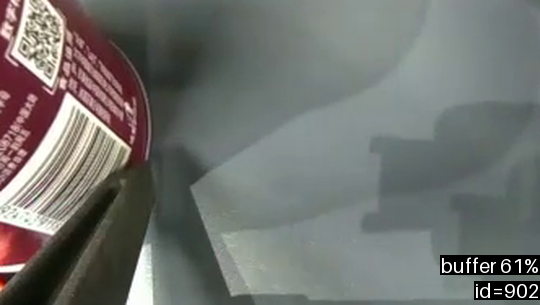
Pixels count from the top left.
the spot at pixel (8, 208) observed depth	4.1 inches
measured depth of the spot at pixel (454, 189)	5.3 inches
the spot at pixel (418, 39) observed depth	5.8 inches
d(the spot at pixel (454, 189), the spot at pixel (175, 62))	3.1 inches
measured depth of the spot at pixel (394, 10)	5.9 inches
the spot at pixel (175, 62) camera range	5.7 inches
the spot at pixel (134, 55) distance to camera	5.8 inches
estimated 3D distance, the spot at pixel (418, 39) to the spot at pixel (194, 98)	2.5 inches
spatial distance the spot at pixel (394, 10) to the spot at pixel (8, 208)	4.2 inches
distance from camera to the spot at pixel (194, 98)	5.6 inches
